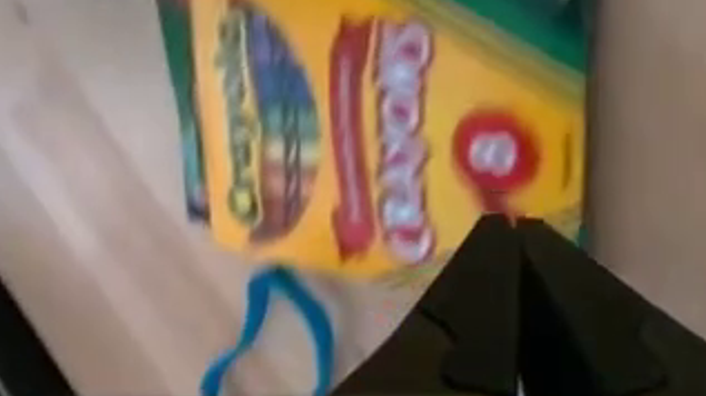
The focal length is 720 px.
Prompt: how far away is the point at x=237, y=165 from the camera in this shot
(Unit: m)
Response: 0.180

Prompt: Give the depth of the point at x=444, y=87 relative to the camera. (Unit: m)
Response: 0.142

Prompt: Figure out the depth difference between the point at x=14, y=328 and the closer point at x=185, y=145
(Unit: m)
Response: 0.079

